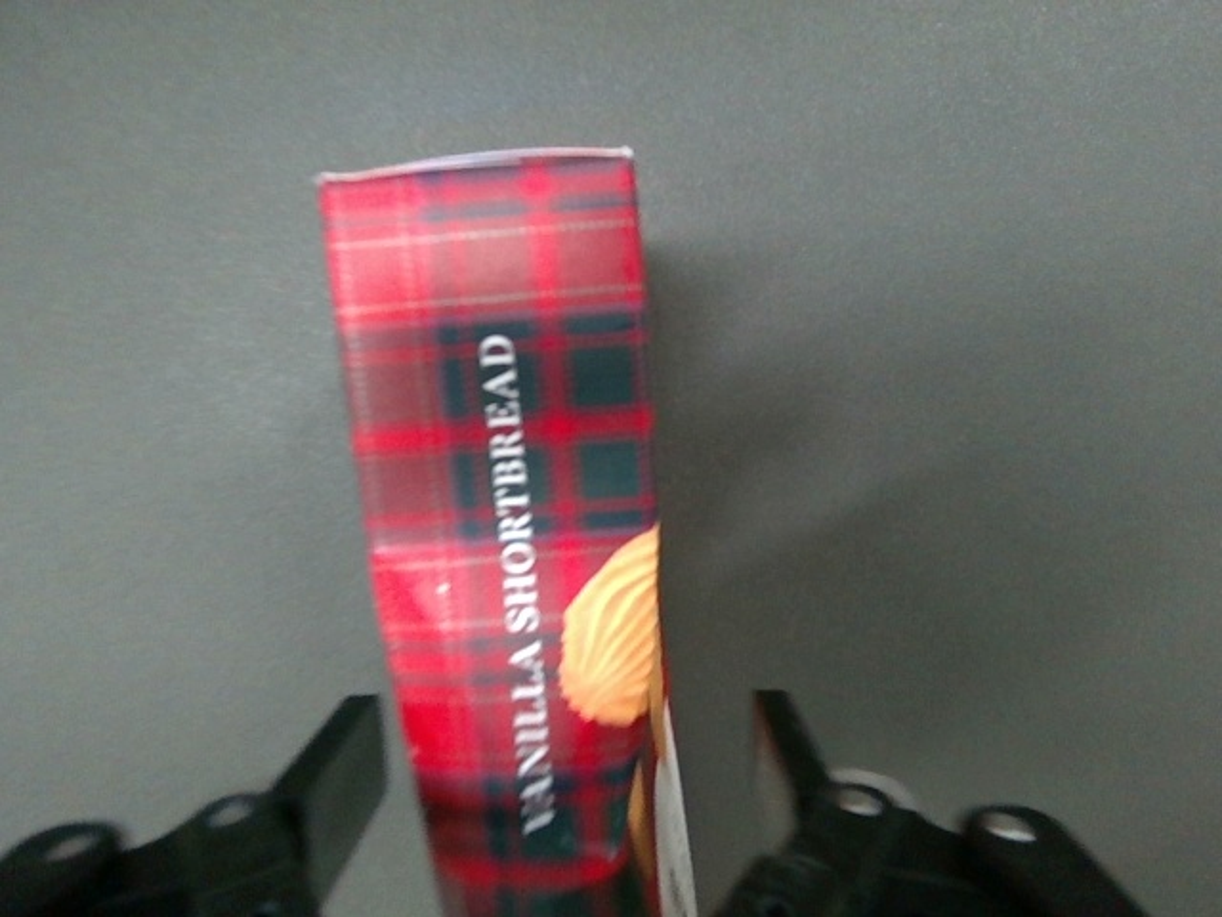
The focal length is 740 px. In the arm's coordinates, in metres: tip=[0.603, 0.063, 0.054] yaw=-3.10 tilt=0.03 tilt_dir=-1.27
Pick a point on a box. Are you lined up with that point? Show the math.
Box: pixel (505, 480)
Spot straight below the gripper: (561, 705)
Error right in the picture ≈ -0.003 m
Error up in the picture ≈ 0.058 m
Picture right, in the arm's axes = (cos(yaw), sin(yaw)) = (cos(-3.10), sin(-3.10)) = (-0.999, -0.042)
Picture up, in the arm's axes = (-sin(yaw), cos(yaw)) = (0.042, -0.999)
Move = error right × picture right + error up × picture up = -0.003 × (-0.999, -0.042) + 0.058 × (0.042, -0.999) = (0.005, -0.058) m
Target = tip + move = (0.603, 0.063) + (0.005, -0.058) = (0.608, 0.005) m
Length of the move = √(0.005² + (-0.058)²) = 0.058 m
Lined up (within 0.02 m)? 0.058 ≥ 0.02, so no
